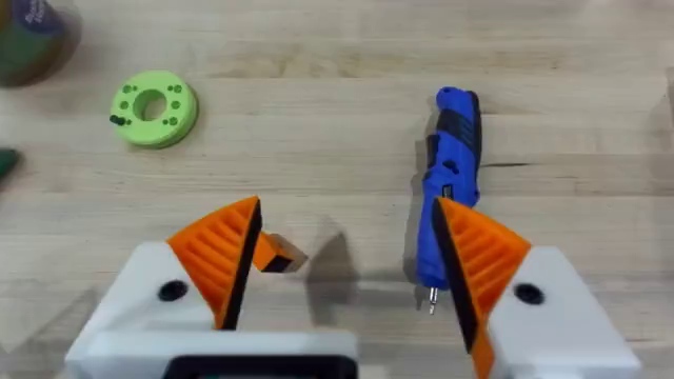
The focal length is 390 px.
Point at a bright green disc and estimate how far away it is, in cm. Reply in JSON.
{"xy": [155, 133], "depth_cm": 40.8}
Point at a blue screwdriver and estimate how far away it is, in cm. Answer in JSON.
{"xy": [455, 141], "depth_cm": 37.6}
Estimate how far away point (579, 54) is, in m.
0.43
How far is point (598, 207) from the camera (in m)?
0.39
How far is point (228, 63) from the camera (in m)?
0.45
